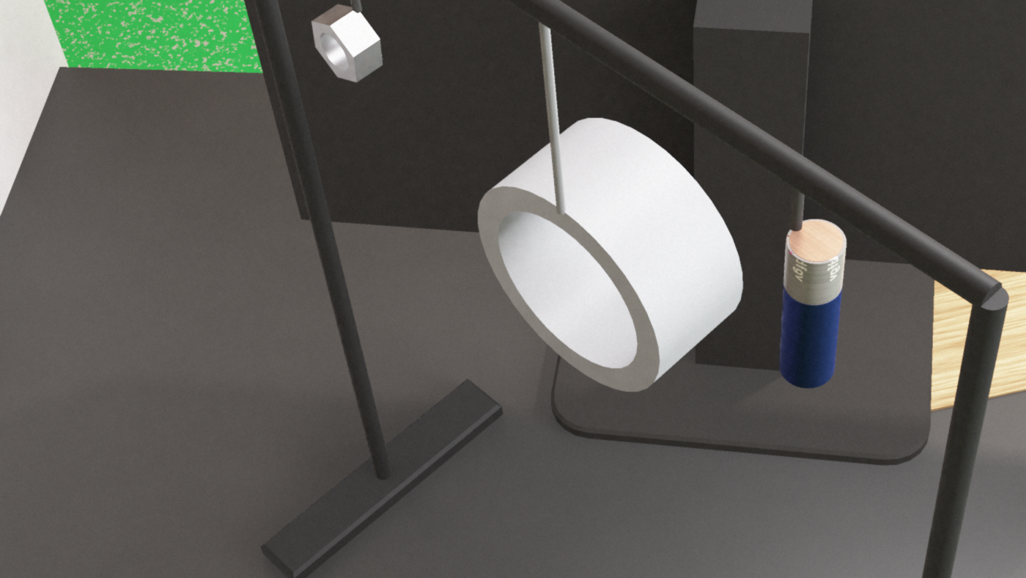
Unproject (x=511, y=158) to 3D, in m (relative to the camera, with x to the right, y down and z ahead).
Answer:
(-0.001, -0.072, 1.001)

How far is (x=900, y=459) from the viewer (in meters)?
1.03

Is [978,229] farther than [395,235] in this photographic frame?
No

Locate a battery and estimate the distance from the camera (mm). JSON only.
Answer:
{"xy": [811, 303], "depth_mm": 565}

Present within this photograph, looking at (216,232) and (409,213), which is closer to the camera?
(409,213)

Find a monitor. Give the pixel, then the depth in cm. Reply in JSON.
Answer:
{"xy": [779, 66], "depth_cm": 87.8}

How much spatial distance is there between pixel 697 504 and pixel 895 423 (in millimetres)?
123

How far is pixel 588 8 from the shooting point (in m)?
0.91

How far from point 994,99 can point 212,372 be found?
1.630ft

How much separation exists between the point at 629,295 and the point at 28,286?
0.61 m

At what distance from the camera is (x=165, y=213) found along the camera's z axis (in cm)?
120.4

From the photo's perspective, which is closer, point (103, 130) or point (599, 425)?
point (599, 425)

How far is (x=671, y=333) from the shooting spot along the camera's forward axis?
2.249ft

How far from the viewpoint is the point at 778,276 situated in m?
1.00

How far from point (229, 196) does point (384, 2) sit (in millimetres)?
321

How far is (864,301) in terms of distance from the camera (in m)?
1.09

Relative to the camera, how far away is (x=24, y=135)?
124.8 centimetres

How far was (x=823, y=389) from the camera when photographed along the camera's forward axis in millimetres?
1057

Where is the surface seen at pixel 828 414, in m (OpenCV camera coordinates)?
(0.182, 0.072, 1.046)
